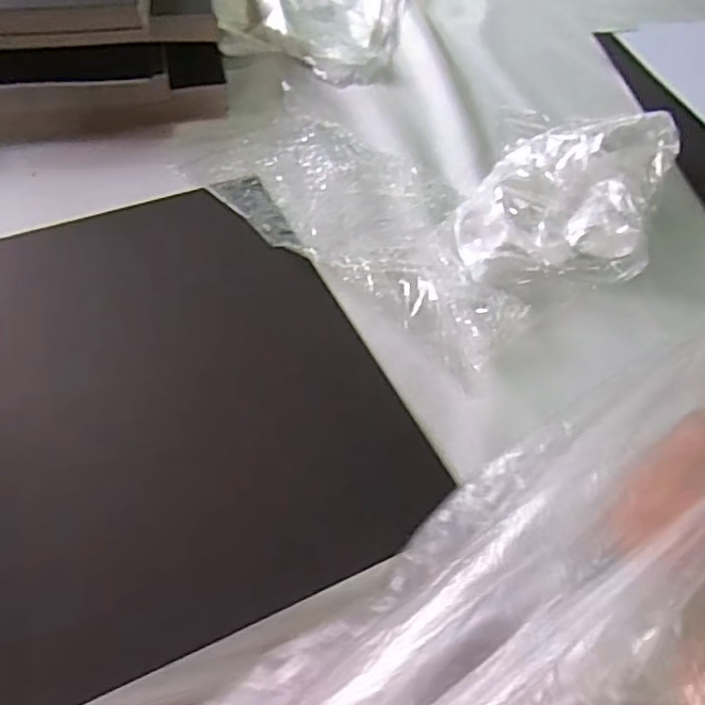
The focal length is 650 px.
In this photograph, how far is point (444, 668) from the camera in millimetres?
221

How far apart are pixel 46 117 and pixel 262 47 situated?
316 mm

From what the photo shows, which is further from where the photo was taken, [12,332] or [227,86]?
[227,86]

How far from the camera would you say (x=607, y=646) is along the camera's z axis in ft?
0.67

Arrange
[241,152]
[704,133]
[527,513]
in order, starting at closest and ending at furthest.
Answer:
[527,513] → [241,152] → [704,133]

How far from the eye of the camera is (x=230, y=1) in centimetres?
99.0

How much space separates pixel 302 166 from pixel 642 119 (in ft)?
1.25

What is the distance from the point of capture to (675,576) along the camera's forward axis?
0.21m

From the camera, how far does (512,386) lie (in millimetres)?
609

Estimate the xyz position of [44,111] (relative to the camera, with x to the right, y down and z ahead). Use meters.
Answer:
(-0.388, -0.304, 0.825)

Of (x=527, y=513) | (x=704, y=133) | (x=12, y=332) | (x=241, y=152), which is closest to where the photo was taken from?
(x=527, y=513)

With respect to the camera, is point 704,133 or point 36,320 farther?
point 704,133

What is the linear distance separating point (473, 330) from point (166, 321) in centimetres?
32.0

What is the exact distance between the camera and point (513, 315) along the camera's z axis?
2.151ft

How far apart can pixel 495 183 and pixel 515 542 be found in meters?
0.54

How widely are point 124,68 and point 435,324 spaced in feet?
1.72

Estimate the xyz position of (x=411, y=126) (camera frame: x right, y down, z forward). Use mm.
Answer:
(79, -301, 872)

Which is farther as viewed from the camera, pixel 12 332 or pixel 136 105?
pixel 136 105

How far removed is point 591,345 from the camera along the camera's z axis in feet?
2.21

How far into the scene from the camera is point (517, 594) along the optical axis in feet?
0.74

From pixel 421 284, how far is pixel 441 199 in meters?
0.17

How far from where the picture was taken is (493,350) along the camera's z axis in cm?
62.7

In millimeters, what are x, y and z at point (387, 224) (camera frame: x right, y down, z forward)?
(40, -148, 754)
